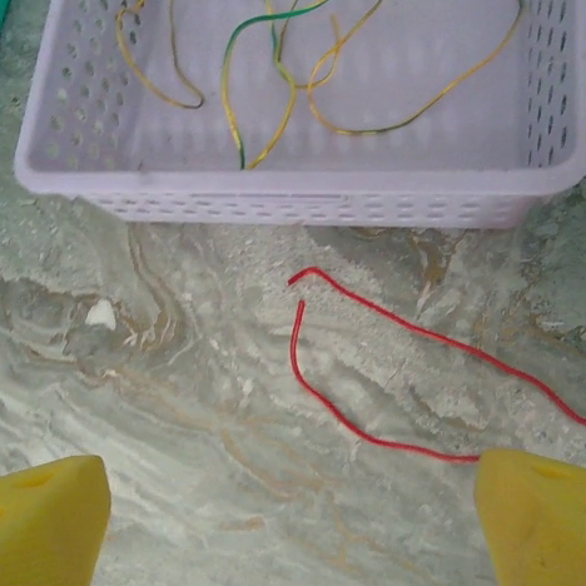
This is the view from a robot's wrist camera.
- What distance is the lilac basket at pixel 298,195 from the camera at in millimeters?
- 206 mm
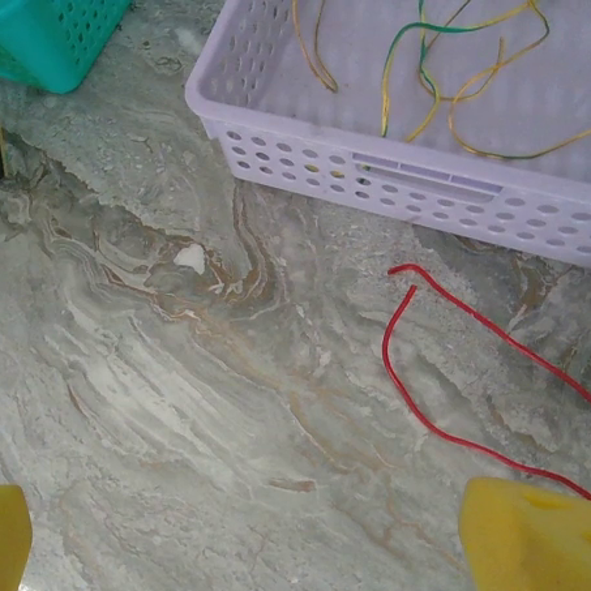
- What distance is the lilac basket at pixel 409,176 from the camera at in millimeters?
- 260 mm
